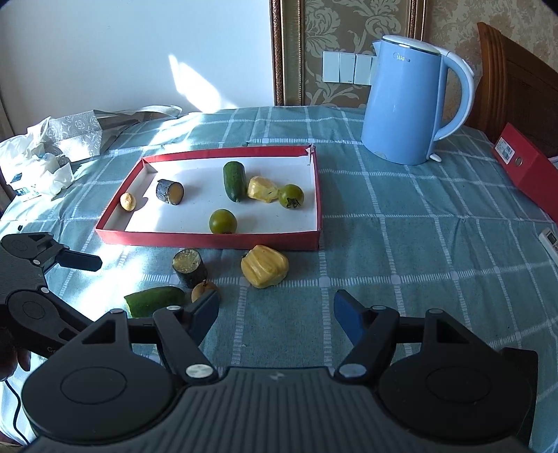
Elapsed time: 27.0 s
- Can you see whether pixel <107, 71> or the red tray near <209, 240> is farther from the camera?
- Pixel <107, 71>
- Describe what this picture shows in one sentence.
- A robot's black gripper is held over a blue-green table with a red-rimmed tray, several small green, tan and dark objects, and a light blue pitcher-like container, while another black robotic arm reaches in from the left.
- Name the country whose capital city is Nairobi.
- Nairobi is the capital of Kenya.
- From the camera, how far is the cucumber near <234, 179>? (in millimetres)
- About 368 mm
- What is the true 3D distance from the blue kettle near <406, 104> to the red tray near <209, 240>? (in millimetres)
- About 383 mm
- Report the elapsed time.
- 27.0 seconds
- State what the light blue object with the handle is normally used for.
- It looks like a jug or kettle, which is normally used for holding and pouring liquids.
